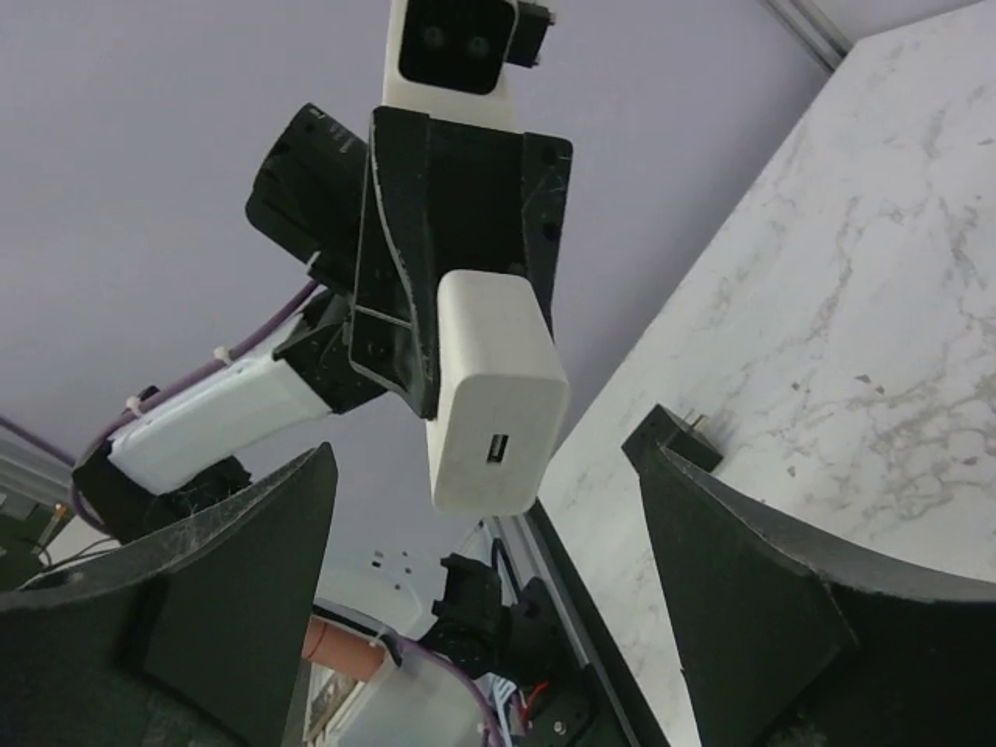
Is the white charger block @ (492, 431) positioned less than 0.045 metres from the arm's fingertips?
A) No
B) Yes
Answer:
B)
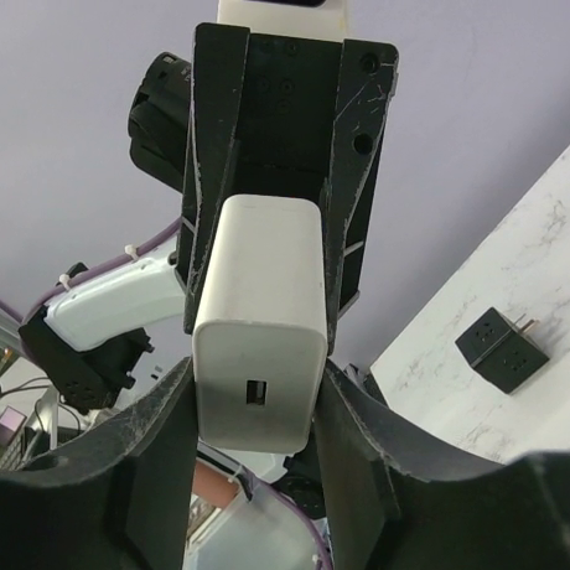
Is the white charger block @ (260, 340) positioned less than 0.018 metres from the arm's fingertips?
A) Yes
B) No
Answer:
B)
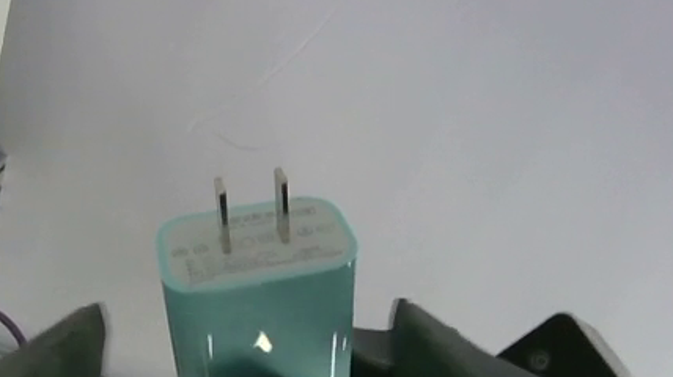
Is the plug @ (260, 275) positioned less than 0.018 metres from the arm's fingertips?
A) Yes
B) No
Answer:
B)
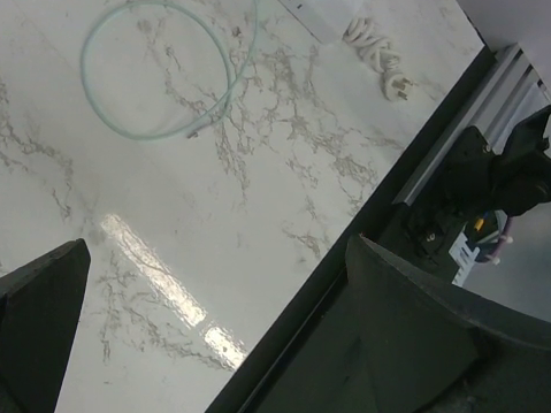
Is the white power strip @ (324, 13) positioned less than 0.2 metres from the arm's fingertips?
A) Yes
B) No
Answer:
B)
